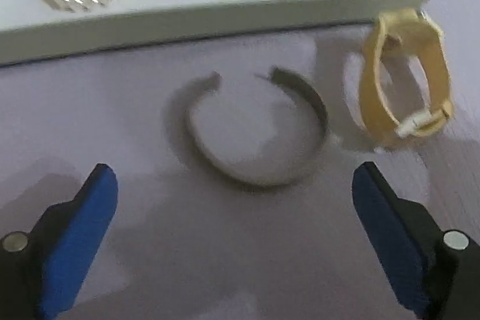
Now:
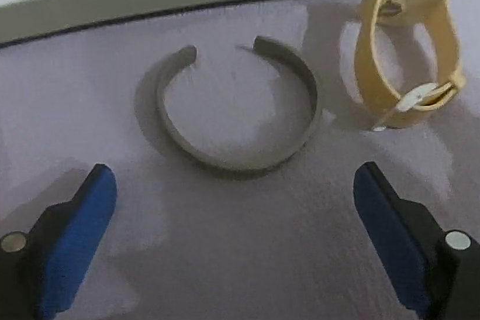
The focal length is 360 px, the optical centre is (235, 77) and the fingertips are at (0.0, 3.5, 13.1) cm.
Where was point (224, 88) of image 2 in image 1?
[243, 111]
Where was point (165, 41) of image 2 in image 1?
[188, 67]
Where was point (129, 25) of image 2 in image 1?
[153, 50]
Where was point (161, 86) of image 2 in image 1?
[190, 110]
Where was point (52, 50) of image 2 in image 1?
[80, 70]
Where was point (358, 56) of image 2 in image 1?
[362, 86]
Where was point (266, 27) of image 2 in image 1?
[279, 58]
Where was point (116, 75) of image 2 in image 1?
[143, 96]
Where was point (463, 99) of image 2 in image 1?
[453, 126]
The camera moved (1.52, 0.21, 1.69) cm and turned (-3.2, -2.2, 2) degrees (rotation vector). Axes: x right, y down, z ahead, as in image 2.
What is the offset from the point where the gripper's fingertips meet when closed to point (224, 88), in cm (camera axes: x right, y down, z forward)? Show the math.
Match in image 1: (243, 111)
Lens distortion: small
Without the rotation = (243, 111) rotated by (3.2, 2.2, -2) degrees = (258, 90)
Shift in x = 258 - 224 = 34 px
Pixels from centre = 258 - 235 = 23 px
Depth = (focal length * move right - pixels from centre * move ahead) / shift = (360 * 1.52 - 23 * 1.69) / 34 = (547.2 - 38.87) / 34 = 508.33 / 34 = 15.0 cm
Right of the camera = (x - centre x) * depth / focal length = (224 - 235) * 15.0 / 360 = -0.5 cm
Down from the camera = (y - centre y) * depth / focal length = (88 - 77) * 15.0 / 360 = 0.5 cm
Offset = (right, down, depth) - fingertips = (-0.5, 0.5, 15.0) - (0.0, 3.5, 13.1) = (-0.5, -3.0, 1.9) cm
If I closed now, would that point be between the fingertips? no
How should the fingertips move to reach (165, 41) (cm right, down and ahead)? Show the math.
Match in image 1: (188, 67)
Lens distortion: small
Without the rotation = (188, 67) rotated by (3.2, 2.2, -2) degrees = (201, 48)
Shift in x = 201 - 165 = 36 px
Pixels from centre = 201 - 235 = -34 px
Depth = (focal length * move right - pixels from centre * move ahead) / shift = (360 * 1.52 - (-34) * 1.69) / 36 = (547.2 - (-57.46)) / 36 = 604.66 / 36 = 16.8 cm
Right of the camera = (x - centre x) * depth / focal length = (165 - 235) * 16.8 / 360 = -3.3 cm
Down from the camera = (y - centre y) * depth / focal length = (41 - 77) * 16.8 / 360 = -1.7 cm
Offset = (right, down, depth) - fingertips = (-3.3, -1.7, 16.8) - (0.0, 3.5, 13.1) = (-3.3, -5.2, 3.7) cm
If I closed now, would that point be between the fingertips? no
